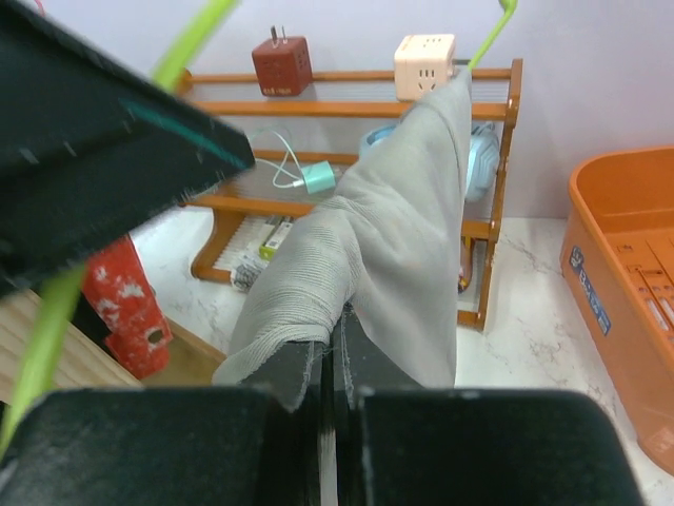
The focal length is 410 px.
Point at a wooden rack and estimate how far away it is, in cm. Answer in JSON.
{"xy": [230, 208], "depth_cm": 62.2}
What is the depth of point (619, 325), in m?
0.440
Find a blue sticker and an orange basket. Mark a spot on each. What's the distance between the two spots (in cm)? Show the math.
Blue sticker: at (576, 258), depth ≈ 53.3 cm
Orange basket: at (633, 253), depth ≈ 60.1 cm
Difference across the image ≈ 12.6 cm
Depth difference = 60.1 − 53.3 = 6.8 cm
Straight-line distance = √(difference across the image² + depth difference²) = √(12.6² + 6.8²) = 14.3 cm
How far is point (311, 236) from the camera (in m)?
0.144
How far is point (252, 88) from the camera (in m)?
0.594
